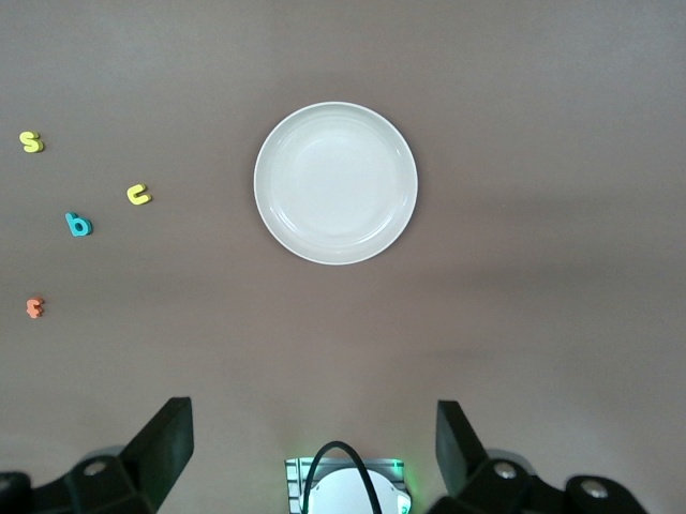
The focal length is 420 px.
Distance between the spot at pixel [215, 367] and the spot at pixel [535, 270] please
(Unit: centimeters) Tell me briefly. roughly 48.1 cm
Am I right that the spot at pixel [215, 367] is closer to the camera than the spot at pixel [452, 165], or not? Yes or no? No.
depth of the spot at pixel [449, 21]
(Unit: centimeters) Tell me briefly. Maybe 45.9 cm.
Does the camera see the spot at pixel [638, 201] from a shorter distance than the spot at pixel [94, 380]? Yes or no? Yes.
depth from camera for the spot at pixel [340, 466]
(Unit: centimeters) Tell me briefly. Close to 68.1 cm.
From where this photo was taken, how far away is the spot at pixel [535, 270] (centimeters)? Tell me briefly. I'd estimate 55.7 cm.
